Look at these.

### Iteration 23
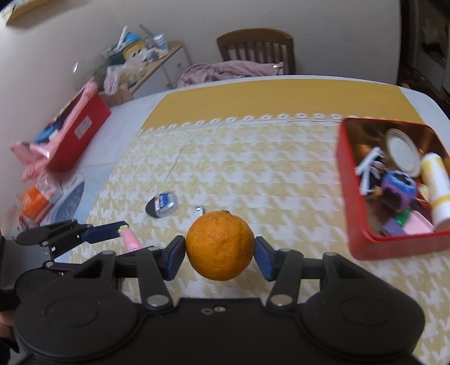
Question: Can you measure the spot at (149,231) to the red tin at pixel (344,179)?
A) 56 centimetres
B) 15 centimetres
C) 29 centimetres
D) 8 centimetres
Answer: C)


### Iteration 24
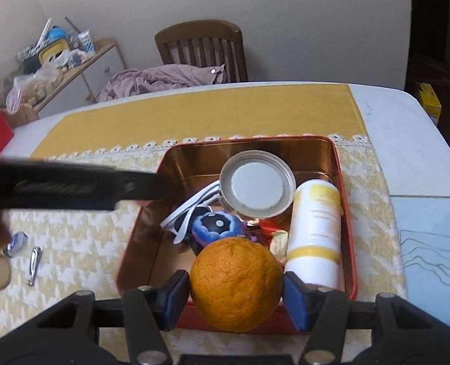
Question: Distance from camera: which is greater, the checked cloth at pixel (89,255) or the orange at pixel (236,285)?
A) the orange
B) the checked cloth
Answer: B)

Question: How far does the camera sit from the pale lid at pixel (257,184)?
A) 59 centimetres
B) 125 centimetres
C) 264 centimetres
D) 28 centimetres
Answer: D)

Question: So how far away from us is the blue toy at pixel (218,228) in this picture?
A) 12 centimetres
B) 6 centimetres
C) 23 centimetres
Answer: C)

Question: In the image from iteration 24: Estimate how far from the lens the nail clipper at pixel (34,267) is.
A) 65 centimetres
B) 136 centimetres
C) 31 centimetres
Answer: C)


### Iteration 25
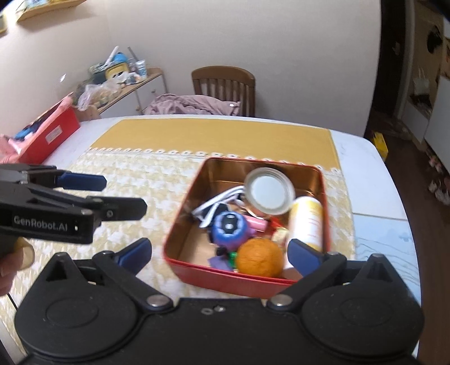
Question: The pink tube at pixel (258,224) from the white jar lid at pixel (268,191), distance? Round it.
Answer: 5 centimetres


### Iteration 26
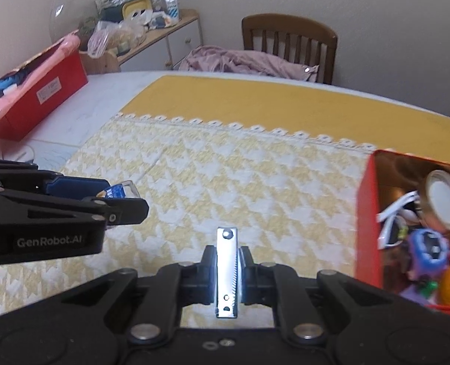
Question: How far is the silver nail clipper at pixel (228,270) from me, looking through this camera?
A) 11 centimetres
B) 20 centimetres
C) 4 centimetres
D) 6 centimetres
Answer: A)

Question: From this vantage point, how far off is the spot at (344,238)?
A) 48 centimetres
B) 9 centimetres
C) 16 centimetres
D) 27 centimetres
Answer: D)

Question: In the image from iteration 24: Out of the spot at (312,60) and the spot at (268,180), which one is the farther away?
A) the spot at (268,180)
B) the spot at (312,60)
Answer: B)

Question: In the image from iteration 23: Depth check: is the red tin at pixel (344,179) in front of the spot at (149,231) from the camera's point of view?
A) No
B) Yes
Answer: B)

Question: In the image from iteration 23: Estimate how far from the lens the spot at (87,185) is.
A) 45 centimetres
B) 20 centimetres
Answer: A)

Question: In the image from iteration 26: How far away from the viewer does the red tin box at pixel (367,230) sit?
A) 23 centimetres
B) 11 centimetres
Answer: A)

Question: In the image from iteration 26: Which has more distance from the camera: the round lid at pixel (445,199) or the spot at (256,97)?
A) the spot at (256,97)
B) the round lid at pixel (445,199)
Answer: A)

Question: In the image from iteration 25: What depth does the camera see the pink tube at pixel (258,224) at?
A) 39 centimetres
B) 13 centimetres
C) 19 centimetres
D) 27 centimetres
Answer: D)

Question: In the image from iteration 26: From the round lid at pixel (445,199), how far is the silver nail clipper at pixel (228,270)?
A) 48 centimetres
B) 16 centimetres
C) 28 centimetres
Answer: C)

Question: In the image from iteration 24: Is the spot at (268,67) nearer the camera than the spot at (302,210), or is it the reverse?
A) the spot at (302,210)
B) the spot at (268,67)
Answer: A)

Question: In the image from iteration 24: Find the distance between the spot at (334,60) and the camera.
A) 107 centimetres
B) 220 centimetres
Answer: A)

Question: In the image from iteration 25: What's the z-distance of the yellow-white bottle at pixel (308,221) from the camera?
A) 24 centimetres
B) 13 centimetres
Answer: A)

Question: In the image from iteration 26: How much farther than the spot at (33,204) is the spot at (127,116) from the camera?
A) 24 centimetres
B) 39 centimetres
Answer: B)

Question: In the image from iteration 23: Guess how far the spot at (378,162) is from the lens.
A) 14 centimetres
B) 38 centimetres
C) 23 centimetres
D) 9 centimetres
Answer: C)

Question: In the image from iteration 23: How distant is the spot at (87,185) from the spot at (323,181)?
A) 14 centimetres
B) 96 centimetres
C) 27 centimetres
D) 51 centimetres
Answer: D)

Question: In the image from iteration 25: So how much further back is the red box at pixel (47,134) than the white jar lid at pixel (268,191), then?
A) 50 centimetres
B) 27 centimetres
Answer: B)

